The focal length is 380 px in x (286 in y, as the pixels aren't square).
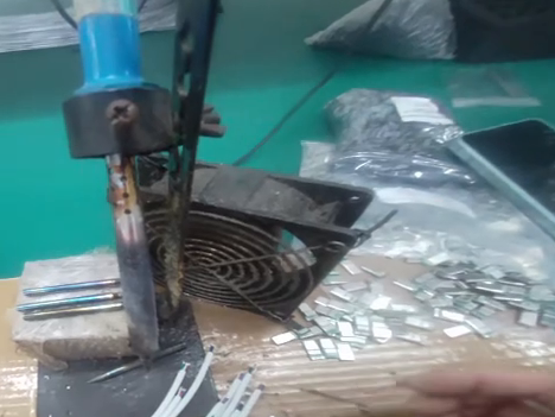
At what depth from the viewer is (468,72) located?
0.58 metres

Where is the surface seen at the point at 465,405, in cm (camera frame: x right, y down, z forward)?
(8.0, 11.6, 19.7)

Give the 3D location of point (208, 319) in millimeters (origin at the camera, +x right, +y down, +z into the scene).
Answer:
(-39, 97, 251)

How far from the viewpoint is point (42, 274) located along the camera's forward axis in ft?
0.64

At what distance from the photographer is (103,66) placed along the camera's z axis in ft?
0.35

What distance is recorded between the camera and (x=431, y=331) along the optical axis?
0.921 feet

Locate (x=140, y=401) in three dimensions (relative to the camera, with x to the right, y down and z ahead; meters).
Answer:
(-0.069, 0.149, 0.191)

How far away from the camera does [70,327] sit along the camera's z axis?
0.558ft

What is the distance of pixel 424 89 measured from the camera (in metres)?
0.55

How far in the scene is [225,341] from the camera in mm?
242

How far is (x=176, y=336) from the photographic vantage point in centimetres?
23.2

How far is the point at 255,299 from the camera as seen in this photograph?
0.24 meters

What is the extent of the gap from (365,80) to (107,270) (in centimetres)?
47.5
